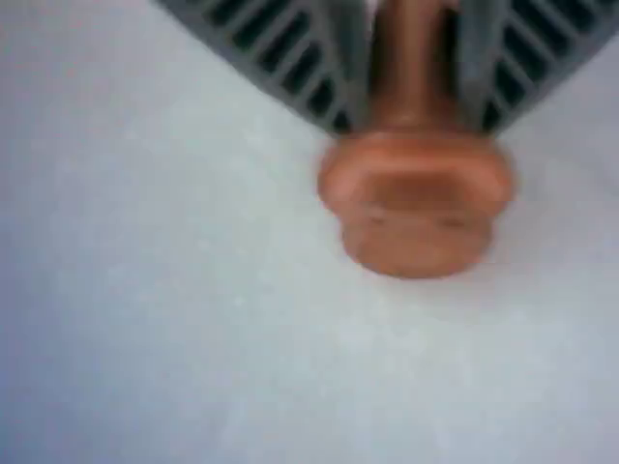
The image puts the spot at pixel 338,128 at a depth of 8 centimeters.
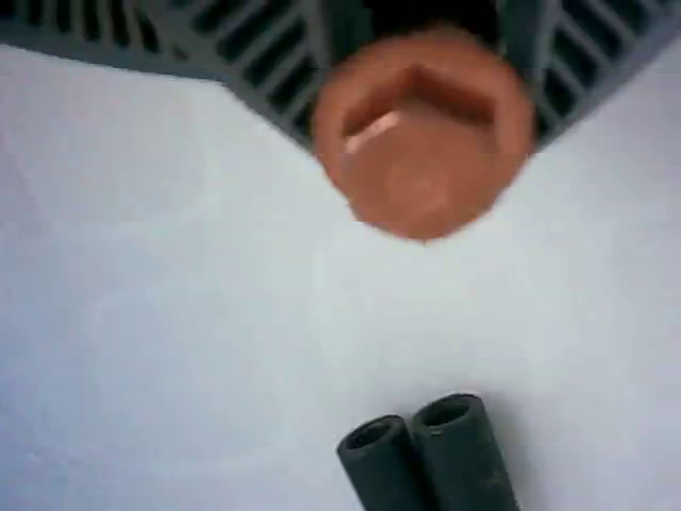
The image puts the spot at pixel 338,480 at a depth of 20 centimeters.
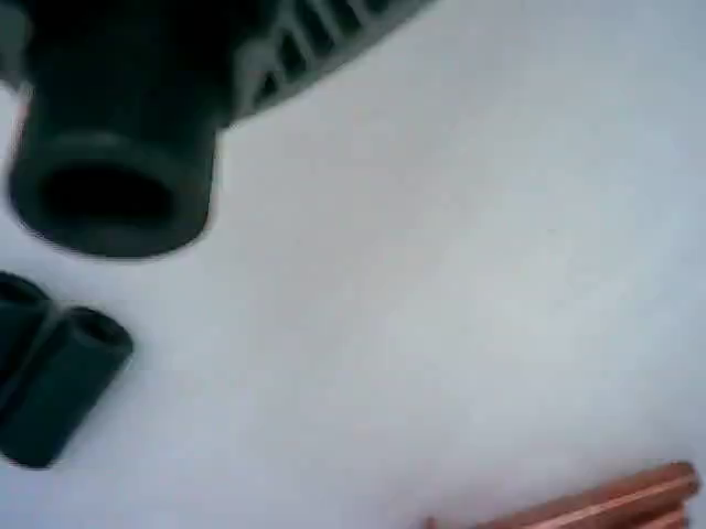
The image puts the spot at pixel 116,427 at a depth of 22 centimeters.
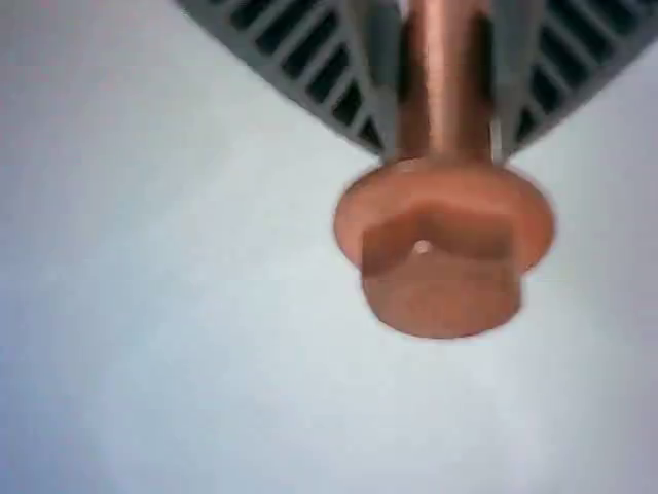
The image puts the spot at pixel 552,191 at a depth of 17 centimeters.
